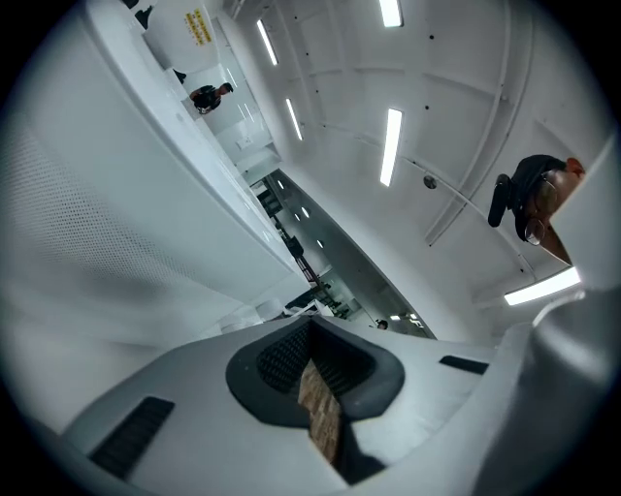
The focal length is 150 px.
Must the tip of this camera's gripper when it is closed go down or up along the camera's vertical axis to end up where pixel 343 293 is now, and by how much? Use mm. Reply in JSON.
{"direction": "down", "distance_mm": 1513}

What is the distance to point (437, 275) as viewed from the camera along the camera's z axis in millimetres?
2444

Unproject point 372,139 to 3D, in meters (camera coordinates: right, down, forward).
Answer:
(1.393, -2.368, 2.722)

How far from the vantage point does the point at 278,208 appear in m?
5.15

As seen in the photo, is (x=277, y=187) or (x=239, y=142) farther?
(x=277, y=187)

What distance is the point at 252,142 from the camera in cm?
400.1

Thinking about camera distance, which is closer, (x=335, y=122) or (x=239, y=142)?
(x=335, y=122)

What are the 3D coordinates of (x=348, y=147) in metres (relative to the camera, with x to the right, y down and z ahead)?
(1.055, -2.654, 3.474)

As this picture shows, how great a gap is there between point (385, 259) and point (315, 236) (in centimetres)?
252.9

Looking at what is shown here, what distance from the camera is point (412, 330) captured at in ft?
13.51

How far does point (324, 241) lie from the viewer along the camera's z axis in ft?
15.81

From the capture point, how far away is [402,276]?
2675 mm

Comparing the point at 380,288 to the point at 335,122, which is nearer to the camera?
the point at 335,122

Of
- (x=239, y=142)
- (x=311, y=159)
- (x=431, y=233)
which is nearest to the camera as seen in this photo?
(x=431, y=233)

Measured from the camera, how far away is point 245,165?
4.60 metres

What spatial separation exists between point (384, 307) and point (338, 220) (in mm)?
3198

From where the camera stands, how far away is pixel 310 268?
4.59 m

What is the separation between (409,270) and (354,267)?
1909 mm

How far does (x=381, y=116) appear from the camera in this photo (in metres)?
2.13

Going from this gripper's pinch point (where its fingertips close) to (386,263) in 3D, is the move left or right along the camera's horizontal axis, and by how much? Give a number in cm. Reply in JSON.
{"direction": "right", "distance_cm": 160.2}

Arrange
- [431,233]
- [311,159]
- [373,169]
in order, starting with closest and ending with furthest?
[431,233] → [373,169] → [311,159]

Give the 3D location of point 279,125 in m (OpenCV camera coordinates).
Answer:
(-0.976, -3.941, 3.964)

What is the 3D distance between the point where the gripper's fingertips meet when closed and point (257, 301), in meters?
0.12

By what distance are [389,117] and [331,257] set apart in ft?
12.72

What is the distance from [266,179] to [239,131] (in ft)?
6.61

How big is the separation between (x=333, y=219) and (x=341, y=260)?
1.53 m

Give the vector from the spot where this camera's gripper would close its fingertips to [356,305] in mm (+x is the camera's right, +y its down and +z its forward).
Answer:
(1518, 1920, 4358)
